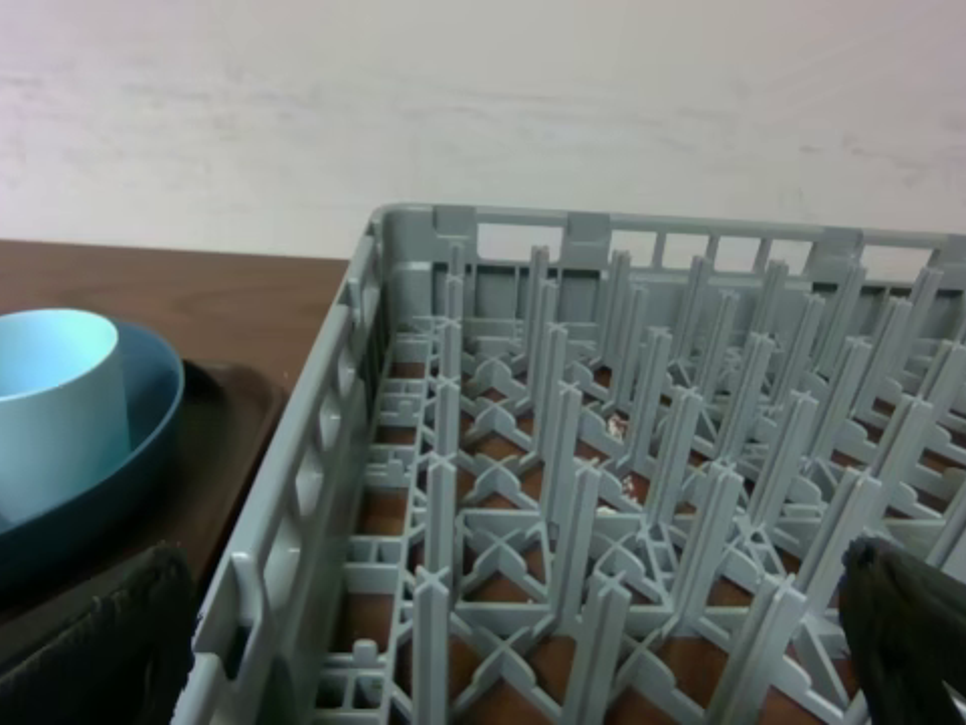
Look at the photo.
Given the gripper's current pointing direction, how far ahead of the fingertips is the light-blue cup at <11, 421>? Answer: 154mm
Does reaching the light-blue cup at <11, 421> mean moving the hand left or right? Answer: left
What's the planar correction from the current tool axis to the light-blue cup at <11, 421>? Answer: left by 199mm / down by 60mm
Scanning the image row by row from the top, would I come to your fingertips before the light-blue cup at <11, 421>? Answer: no
